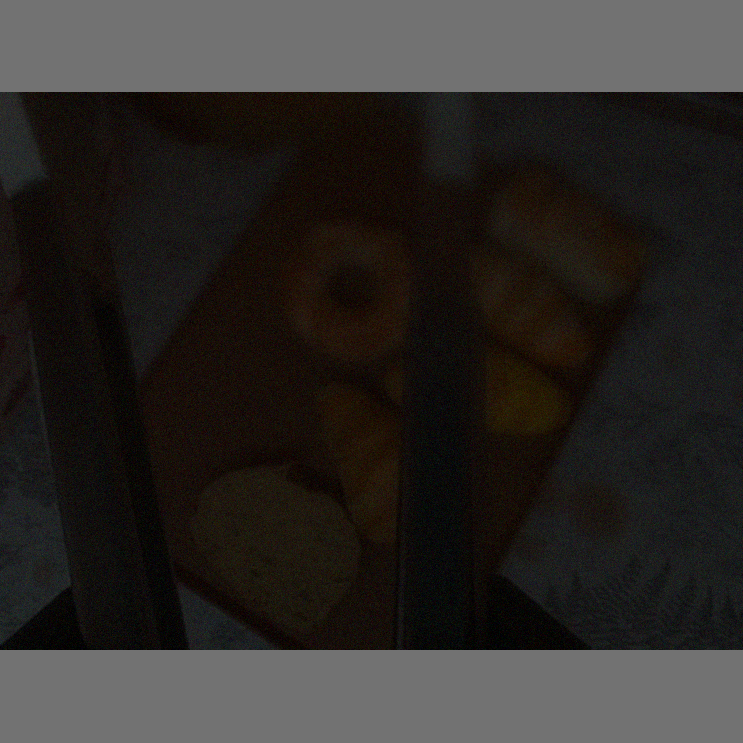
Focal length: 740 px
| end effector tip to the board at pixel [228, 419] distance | 41.3 centimetres |
